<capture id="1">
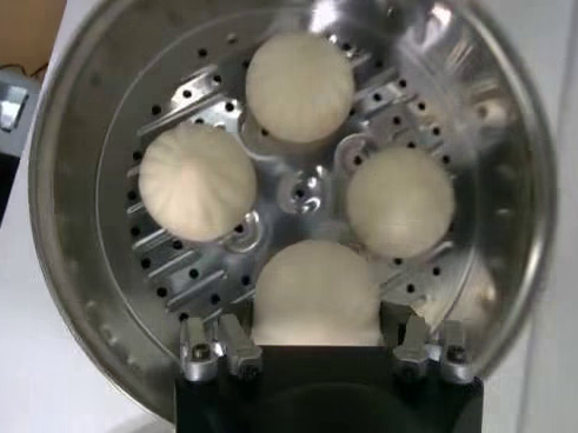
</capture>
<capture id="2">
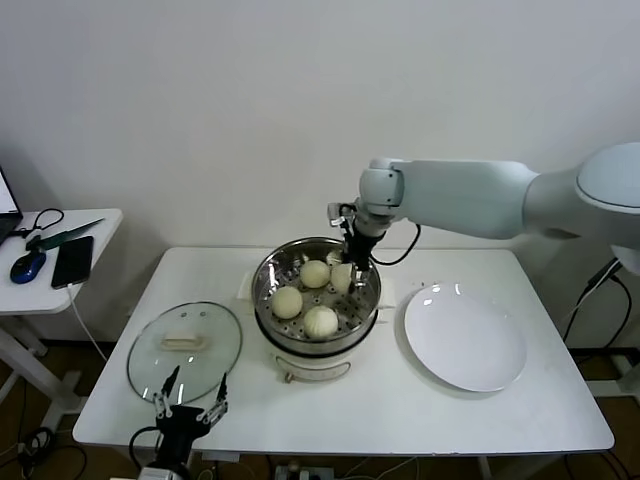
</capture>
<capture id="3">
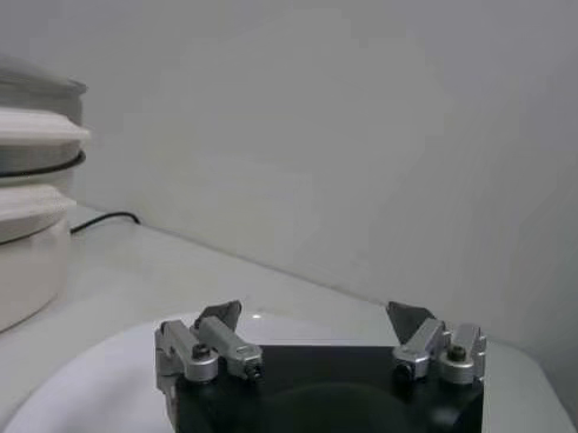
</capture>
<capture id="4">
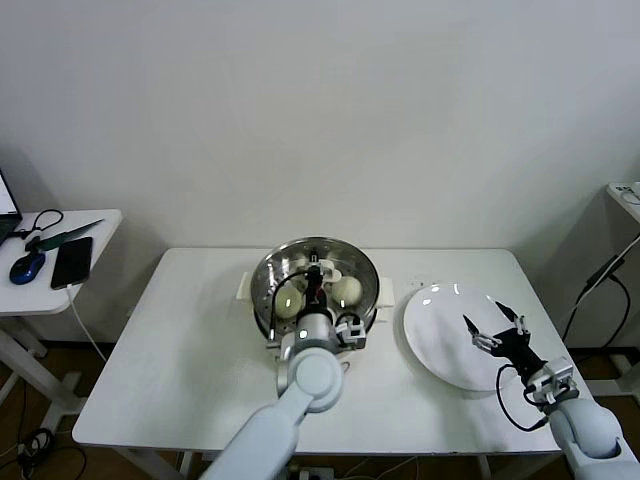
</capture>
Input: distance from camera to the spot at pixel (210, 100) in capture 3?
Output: Approximately 23.0 inches.
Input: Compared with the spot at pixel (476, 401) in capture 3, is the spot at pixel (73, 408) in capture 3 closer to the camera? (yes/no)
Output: No.
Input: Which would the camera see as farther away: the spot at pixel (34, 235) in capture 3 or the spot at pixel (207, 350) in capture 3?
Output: The spot at pixel (34, 235) in capture 3.
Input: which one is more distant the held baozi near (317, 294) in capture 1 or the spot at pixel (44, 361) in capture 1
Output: The spot at pixel (44, 361) in capture 1.
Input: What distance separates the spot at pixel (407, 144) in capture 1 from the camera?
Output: Approximately 11.6 inches.
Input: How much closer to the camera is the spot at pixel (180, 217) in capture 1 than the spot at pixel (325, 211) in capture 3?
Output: 12.9 inches.
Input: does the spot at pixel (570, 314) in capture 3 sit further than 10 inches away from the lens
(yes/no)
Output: Yes.
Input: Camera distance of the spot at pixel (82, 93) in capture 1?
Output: Approximately 8.8 inches.
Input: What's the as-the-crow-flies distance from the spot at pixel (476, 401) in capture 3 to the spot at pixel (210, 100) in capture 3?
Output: Approximately 21.4 inches.
